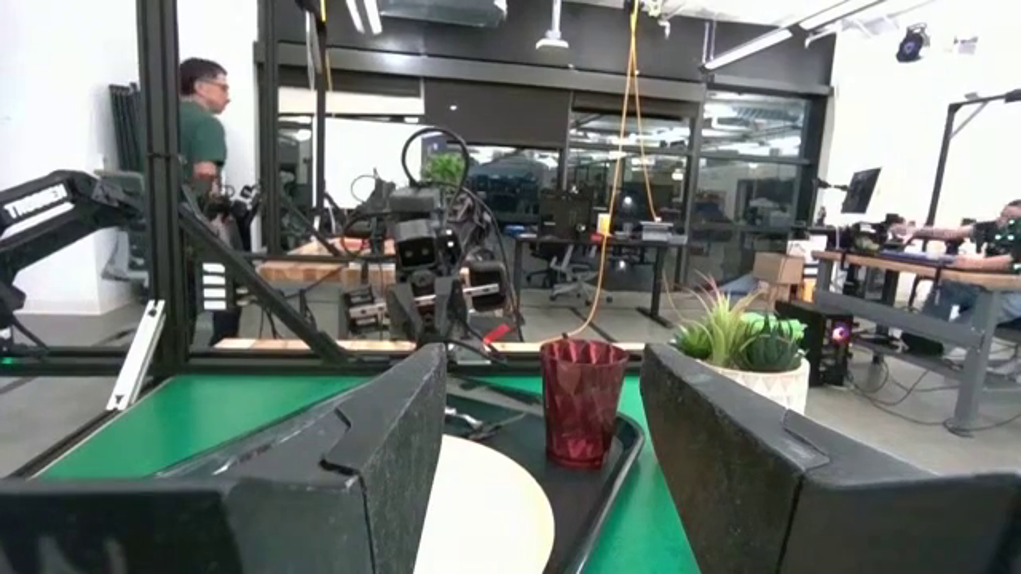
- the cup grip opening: 7 centimeters
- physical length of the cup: 13 centimeters
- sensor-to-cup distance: 49 centimeters
